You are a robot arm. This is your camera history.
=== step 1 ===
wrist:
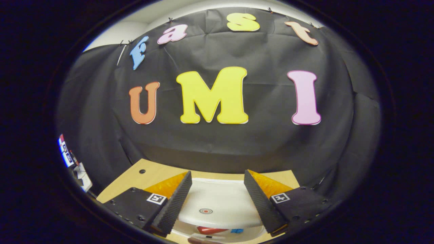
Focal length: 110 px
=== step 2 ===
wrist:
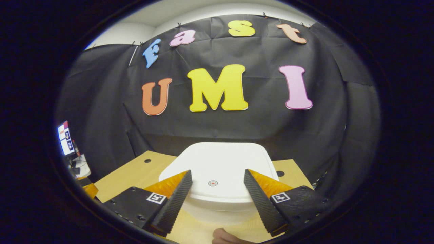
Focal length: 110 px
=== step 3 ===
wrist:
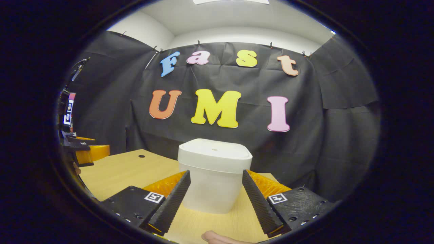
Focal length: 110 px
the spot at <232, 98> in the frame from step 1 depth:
18.4 inches
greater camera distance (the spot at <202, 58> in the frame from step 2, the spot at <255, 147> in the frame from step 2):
the spot at <202, 58> in the frame from step 2
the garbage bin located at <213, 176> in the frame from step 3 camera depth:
9.7 inches
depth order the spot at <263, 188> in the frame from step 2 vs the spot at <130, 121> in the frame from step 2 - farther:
the spot at <130, 121> in the frame from step 2
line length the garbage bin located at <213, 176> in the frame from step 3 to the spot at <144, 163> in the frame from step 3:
24.3 inches
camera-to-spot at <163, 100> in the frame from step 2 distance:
26.4 inches
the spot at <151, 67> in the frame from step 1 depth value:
19.6 inches
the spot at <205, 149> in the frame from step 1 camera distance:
22.5 inches
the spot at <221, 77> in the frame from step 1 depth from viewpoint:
17.6 inches
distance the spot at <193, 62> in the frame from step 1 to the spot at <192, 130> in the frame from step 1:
16.3 inches
